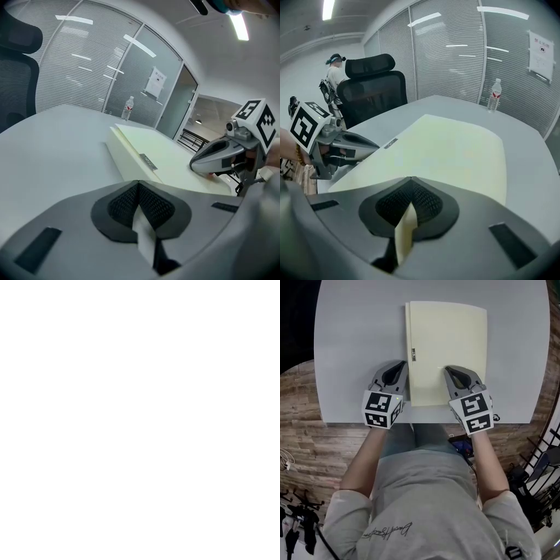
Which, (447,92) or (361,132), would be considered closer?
(361,132)

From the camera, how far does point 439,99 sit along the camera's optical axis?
66.3 cm

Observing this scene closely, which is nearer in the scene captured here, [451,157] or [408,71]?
[451,157]

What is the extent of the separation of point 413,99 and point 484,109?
1379 mm

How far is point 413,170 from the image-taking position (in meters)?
0.14

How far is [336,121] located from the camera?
12.5cm

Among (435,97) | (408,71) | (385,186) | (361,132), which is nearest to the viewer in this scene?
(385,186)

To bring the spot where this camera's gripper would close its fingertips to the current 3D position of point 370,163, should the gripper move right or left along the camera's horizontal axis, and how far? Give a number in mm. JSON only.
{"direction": "left", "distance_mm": 78}

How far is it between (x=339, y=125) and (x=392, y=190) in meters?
0.19

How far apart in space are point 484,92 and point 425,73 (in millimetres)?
903

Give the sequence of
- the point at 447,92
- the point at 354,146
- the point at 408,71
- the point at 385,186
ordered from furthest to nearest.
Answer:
the point at 408,71
the point at 447,92
the point at 354,146
the point at 385,186

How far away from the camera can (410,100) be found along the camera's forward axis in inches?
64.73

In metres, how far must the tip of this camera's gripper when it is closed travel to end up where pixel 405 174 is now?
0.03

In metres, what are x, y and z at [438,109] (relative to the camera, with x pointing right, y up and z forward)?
(0.111, 0.180, 0.476)

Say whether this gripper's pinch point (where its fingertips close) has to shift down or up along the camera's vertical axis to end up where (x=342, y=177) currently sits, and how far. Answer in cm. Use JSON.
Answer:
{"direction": "down", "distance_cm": 4.8}

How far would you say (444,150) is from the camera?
0.16 m

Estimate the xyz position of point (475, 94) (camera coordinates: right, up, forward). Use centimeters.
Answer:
(72.3, 57.1, 89.4)

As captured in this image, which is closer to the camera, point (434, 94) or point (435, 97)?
point (435, 97)

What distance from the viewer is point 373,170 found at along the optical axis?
0.441ft

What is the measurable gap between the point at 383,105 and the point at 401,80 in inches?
10.33

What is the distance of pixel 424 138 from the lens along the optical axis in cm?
18.9

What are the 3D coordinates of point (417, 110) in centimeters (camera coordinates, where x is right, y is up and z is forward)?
(-1.6, 17.1, 46.8)

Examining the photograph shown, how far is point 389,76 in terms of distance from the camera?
0.49 m

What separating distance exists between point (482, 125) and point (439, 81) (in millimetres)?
1095

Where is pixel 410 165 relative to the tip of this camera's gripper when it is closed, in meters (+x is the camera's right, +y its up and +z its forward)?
(0.000, 0.006, 0.038)

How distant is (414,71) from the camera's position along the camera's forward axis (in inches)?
47.10

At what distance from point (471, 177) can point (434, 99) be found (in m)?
0.67
